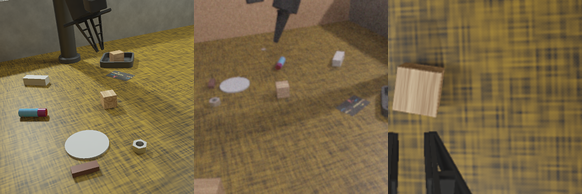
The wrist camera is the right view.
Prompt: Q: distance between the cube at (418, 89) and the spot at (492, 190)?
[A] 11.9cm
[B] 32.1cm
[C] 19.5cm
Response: A

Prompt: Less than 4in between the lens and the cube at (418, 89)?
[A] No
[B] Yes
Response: A

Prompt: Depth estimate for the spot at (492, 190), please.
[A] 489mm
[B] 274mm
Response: B

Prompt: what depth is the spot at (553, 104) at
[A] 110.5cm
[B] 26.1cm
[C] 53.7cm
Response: B

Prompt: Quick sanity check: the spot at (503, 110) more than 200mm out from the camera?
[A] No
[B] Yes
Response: B

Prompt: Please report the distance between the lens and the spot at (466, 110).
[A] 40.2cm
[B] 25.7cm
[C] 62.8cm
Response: B

